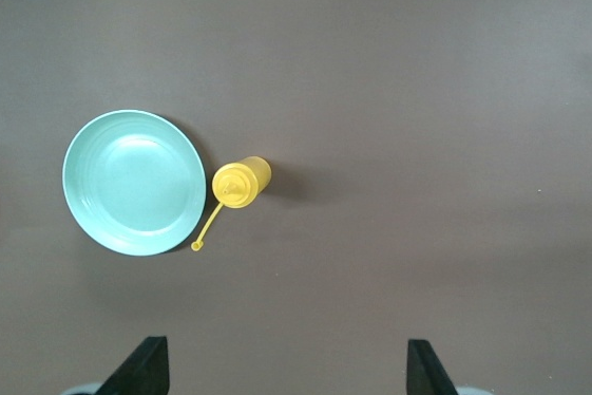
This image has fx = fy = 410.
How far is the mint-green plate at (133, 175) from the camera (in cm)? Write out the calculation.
Actual span ≈ 19.9 cm
Edges: (134, 110), (134, 255)
Apparent span = 255 - 110 = 145 px
Depth = focal length × actual span / apparent span = 410 × 19.9 / 145 = 56.3 cm
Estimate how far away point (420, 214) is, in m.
0.564
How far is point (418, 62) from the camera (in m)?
0.530
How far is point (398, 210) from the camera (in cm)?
56.5
